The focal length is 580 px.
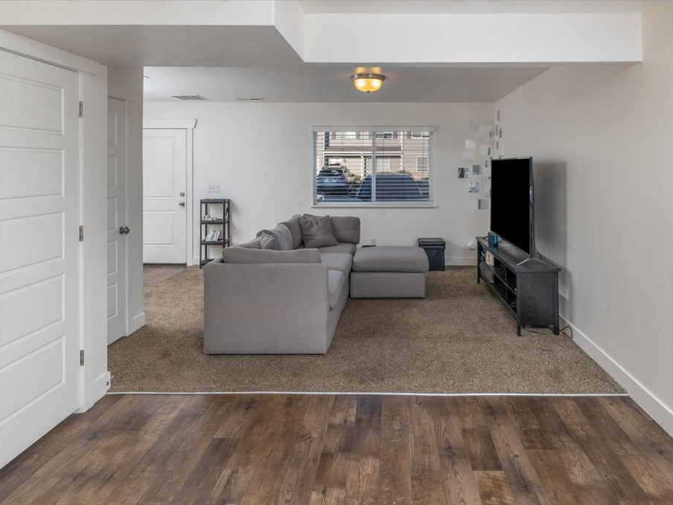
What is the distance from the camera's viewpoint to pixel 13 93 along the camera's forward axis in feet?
8.56

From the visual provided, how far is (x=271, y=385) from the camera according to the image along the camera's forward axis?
11.8 ft

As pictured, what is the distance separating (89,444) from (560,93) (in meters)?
4.27

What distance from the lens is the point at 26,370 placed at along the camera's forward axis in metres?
2.78

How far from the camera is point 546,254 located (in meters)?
5.31

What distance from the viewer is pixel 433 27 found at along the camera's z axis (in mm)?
3317

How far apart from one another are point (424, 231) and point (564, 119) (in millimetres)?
3689

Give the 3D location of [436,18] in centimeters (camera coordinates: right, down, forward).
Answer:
(57, -133, 331)

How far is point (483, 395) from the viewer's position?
11.2ft

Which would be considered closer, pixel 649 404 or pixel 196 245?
pixel 649 404

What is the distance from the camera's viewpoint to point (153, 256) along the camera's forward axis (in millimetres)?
8506

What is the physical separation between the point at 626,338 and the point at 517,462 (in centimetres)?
139

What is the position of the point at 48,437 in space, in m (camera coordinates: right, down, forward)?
(-1.43, 0.91, 2.93)

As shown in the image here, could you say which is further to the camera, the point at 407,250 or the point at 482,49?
the point at 407,250

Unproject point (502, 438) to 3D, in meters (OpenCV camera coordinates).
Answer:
(0.82, 0.91, 2.85)

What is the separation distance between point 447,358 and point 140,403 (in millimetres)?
2043

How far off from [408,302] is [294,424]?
3081mm

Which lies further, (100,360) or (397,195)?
(397,195)

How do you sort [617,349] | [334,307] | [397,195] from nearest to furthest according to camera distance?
[617,349]
[334,307]
[397,195]

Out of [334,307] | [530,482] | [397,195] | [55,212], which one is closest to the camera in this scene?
[530,482]

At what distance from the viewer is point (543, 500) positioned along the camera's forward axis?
228 cm

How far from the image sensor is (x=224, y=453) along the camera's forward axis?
2.73 m

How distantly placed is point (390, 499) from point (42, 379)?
1798mm
